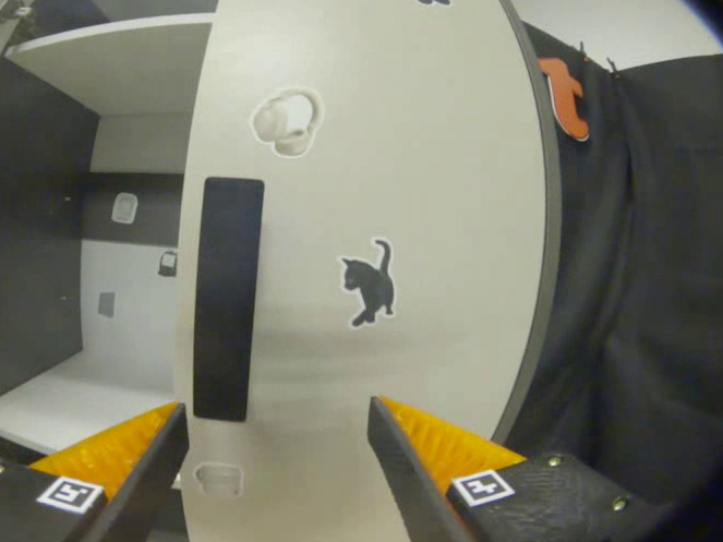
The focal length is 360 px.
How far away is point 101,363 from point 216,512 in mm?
333

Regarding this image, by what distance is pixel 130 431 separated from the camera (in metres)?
0.096

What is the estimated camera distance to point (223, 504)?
20.4 cm

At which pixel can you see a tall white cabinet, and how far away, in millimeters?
(97, 79), 268 millimeters

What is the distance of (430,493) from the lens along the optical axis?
80mm

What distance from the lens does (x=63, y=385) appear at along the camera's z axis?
29.3 centimetres

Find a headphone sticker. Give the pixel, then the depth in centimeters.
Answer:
[285,120], 18.4 centimeters

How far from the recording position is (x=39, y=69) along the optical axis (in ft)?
0.642

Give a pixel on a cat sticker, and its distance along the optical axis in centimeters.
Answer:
(370, 281), 20.5 centimeters

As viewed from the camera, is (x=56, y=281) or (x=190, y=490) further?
(x=56, y=281)

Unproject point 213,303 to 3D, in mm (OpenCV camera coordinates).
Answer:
(-68, 18, 150)

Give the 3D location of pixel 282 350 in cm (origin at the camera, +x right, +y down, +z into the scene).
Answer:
(-4.5, 5.4, 19.8)

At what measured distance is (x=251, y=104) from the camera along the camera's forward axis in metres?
0.177

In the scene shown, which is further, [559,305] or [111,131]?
[559,305]

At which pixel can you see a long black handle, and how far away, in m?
[226,297], 0.151 m

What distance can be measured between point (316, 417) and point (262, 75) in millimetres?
249

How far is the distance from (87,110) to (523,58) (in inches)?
22.31

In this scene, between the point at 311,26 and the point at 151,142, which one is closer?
the point at 311,26

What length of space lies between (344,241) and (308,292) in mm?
39

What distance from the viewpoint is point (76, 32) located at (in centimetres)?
16.9

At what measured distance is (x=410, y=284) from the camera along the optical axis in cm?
21.2
